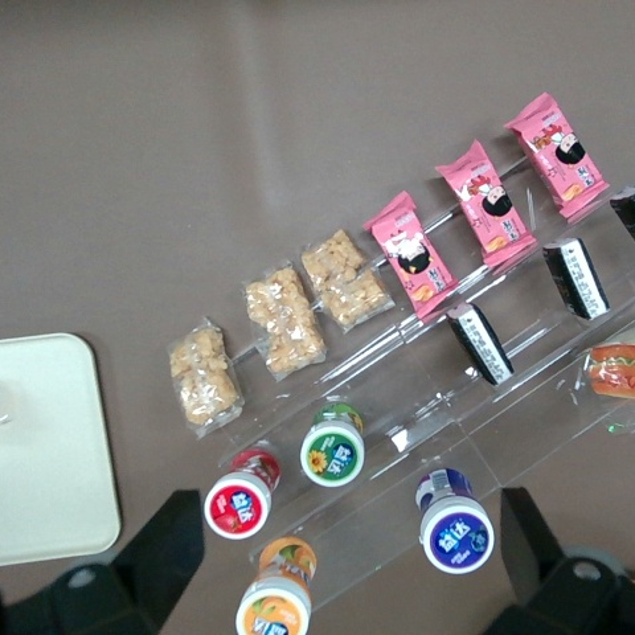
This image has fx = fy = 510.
(1) is the green gum at pixel 335,447 left of the jaws
True or false?
Solution: true
(2) Compute the distance along the gripper's forward axis from the finger tips to the green gum at pixel 335,447. In meters, please.
Solution: approx. 0.276 m
